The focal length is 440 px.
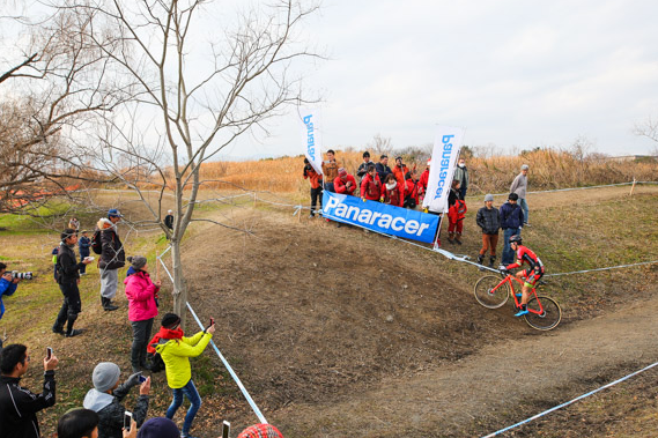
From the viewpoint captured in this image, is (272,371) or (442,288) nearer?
(272,371)

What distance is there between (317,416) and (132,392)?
2.87 metres

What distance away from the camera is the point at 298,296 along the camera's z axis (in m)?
9.86

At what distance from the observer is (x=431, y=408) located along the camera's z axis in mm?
6555

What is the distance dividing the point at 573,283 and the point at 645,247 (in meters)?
4.71

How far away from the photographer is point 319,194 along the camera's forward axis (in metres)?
14.5

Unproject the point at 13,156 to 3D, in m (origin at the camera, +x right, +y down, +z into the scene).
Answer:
(-6.11, -1.21, 8.06)

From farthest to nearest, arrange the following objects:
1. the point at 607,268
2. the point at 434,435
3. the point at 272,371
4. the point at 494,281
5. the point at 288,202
the point at 288,202
the point at 607,268
the point at 494,281
the point at 272,371
the point at 434,435

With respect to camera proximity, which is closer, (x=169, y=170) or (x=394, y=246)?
(x=169, y=170)

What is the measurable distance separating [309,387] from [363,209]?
6.94 m

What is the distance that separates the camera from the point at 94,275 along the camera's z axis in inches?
503

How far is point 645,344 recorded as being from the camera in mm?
8875

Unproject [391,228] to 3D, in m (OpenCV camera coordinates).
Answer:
(1.84, 0.29, 13.29)

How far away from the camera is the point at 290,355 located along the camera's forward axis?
808 centimetres

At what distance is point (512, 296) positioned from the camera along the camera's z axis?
1073 cm

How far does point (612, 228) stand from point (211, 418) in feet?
53.4

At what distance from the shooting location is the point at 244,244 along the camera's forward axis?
39.2ft

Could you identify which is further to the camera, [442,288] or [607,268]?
[607,268]

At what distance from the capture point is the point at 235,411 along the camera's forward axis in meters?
6.42

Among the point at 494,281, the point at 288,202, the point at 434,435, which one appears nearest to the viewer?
the point at 434,435

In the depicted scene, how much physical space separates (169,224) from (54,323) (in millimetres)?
2997

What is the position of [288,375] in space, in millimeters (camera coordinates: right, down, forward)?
(-725, 2746, 7560)

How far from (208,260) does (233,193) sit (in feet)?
35.4
